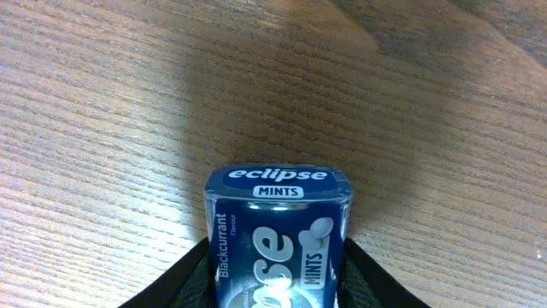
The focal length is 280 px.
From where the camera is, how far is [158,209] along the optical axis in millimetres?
101

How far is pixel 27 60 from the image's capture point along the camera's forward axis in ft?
0.282

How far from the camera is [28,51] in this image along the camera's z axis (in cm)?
8.5

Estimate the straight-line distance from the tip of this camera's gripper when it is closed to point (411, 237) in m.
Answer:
0.051

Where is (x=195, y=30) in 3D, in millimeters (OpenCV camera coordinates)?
(-24, -37, 81)

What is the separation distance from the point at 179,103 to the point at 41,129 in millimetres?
49

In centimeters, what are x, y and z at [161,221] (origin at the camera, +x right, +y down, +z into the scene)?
(-4.2, 2.5, 10.2)

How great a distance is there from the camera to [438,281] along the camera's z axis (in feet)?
0.348

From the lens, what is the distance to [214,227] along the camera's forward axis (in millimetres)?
73

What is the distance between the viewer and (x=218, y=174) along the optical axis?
0.261 feet

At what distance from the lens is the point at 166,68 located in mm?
85

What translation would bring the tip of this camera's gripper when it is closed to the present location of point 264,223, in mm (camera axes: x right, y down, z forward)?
(-2, -16, -24)

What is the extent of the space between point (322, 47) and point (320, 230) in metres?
0.052

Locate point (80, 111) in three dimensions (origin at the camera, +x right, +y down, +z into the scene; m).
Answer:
(-0.064, -0.014, 0.090)

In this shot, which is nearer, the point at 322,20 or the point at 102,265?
the point at 322,20

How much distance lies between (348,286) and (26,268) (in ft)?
0.414

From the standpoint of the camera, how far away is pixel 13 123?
93 millimetres

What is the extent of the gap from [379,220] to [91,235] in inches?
4.24

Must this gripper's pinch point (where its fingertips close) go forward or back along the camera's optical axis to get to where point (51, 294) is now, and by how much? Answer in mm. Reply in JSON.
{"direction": "forward", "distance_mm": 20}

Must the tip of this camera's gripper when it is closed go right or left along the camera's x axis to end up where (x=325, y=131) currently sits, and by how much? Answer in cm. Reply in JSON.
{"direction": "right", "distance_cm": 1.7}

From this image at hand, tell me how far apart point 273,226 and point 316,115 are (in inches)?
1.47

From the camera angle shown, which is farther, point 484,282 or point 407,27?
point 484,282

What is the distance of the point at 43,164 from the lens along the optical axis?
9.7cm

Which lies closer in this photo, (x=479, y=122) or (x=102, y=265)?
(x=479, y=122)

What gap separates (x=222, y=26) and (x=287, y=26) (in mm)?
19
